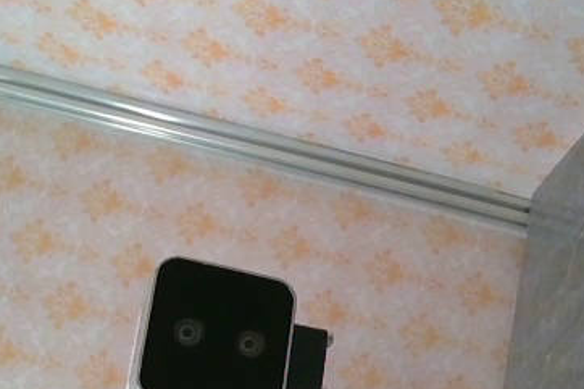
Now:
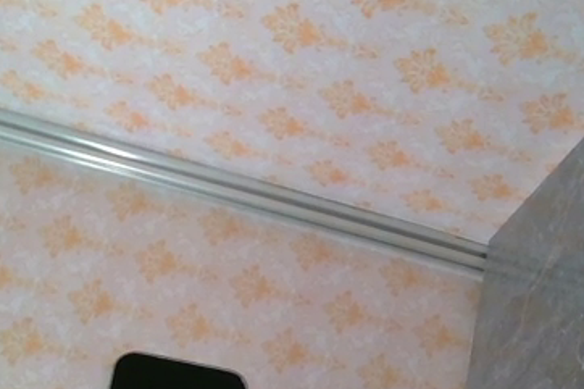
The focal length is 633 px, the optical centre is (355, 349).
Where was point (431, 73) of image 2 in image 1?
[472, 12]
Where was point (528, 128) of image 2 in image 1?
[575, 68]
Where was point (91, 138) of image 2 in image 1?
[127, 100]
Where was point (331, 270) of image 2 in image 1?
[370, 229]
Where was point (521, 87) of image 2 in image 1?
[568, 23]
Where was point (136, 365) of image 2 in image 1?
[179, 270]
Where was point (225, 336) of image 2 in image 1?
hidden
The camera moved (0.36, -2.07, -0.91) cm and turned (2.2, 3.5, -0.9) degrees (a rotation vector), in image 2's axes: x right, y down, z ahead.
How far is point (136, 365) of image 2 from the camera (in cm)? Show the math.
Match in image 1: (179, 270)
Lens distortion: small
Corrected for the turn = (179, 270) rotated by (-2.2, -3.5, 0.9) degrees = (139, 290)
Parallax in y = 290 - 365 = -75 px
Pixels from centre = 290 - 349 = -59 px
Depth = (focal length × move down - pixels from centre × move ahead) / parallax = (633 × (-2.07) - (-59) × (-0.91)) / (-75) = (-1310.31 - 53.69) / (-75) = -1364 / (-75) = 18.2 cm
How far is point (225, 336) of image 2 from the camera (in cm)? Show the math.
Match in image 1: hidden, so can't triangulate
Depth by eye ≈ 78.6 cm
